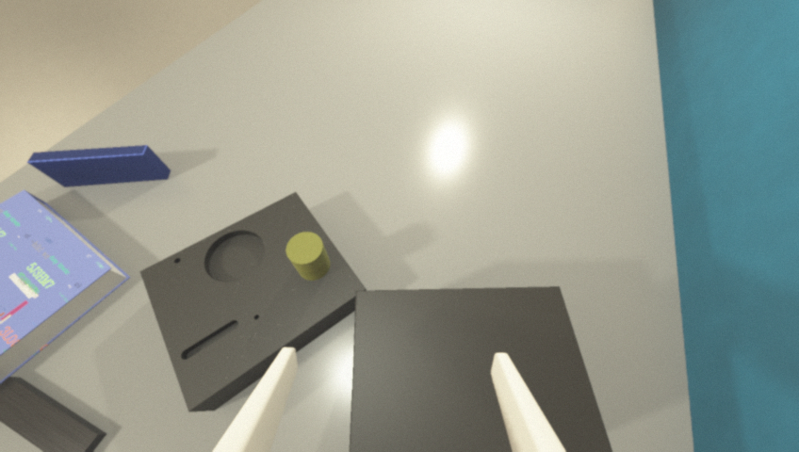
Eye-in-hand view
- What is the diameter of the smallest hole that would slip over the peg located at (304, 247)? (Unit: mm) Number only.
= 28
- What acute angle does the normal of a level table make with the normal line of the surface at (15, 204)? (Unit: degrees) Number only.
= 0
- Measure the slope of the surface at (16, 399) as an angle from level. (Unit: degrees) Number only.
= 0
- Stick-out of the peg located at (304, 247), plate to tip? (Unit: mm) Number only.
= 36
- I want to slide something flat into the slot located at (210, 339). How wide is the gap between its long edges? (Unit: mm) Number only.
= 8
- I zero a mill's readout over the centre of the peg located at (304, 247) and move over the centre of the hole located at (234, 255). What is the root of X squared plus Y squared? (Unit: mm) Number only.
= 72
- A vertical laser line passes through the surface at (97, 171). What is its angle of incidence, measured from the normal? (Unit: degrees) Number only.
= 90
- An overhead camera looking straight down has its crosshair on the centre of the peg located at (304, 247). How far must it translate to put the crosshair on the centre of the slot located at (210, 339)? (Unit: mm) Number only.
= 94
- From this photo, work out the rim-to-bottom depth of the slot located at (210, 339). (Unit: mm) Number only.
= 8
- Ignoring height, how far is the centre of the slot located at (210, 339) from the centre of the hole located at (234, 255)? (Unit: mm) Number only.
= 71
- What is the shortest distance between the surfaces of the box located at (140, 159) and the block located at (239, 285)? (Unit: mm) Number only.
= 132
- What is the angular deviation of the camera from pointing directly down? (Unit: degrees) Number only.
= 31
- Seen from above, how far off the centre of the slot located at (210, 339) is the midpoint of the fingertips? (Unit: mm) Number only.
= 142
